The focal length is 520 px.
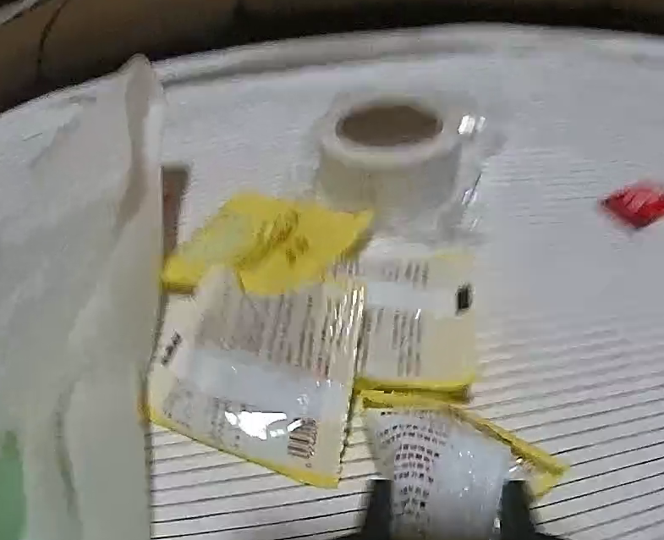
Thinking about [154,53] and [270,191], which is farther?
[154,53]

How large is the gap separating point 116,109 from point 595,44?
31.8 centimetres

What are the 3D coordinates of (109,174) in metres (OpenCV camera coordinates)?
(-0.090, -0.041, 0.196)

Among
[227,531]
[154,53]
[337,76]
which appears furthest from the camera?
[154,53]

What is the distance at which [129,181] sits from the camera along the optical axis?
0.20 meters

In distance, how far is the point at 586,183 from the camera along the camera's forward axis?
0.23 metres

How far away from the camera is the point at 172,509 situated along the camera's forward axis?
0.14 meters

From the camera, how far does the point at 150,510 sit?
0.469 feet

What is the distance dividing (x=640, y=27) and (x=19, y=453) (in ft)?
3.54

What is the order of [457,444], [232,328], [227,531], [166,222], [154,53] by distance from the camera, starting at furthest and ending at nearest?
1. [154,53]
2. [166,222]
3. [232,328]
4. [227,531]
5. [457,444]

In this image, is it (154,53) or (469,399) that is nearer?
(469,399)

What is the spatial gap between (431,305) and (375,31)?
73.0 centimetres

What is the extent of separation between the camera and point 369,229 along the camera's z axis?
211mm

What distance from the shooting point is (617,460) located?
0.440 feet

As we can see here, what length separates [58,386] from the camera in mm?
144

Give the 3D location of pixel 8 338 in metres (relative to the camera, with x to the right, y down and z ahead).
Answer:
(-0.108, 0.016, 0.148)

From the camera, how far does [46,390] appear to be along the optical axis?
141 mm

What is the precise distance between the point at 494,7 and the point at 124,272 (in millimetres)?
804

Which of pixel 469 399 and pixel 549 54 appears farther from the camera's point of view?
pixel 549 54

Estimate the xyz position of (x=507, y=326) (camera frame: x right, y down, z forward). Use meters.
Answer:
(0.061, 0.019, 0.174)

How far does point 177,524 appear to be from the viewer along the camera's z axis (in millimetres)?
139

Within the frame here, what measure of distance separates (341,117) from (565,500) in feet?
0.59

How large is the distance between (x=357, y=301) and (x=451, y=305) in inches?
1.34
